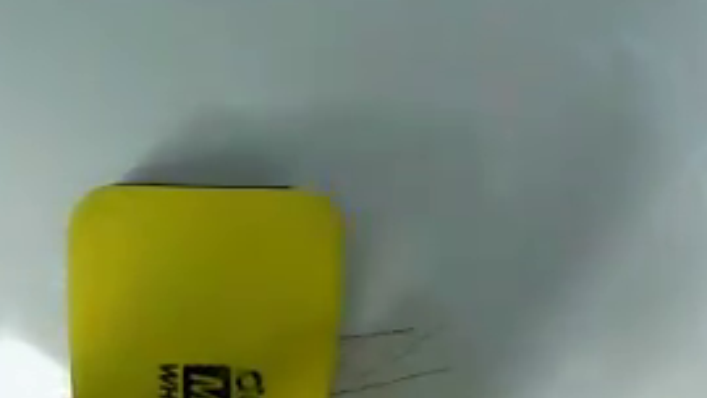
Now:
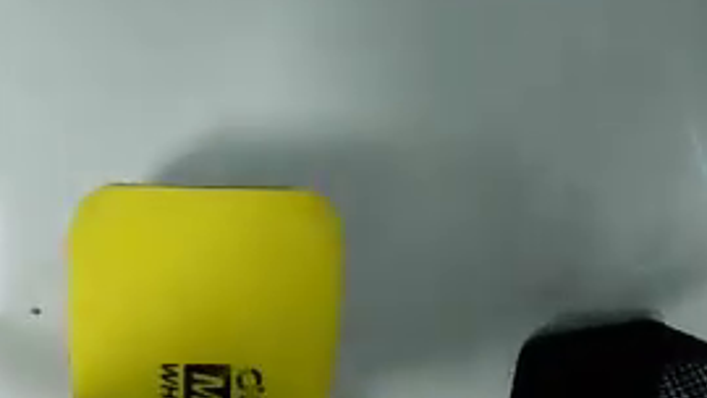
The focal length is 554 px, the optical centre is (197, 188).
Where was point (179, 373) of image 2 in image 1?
moved
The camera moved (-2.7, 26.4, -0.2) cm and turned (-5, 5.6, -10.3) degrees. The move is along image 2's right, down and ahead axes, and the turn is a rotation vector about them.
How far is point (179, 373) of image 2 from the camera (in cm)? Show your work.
In image 1: it moved, so can't triangulate
Depth by eye ≈ 8.9 cm
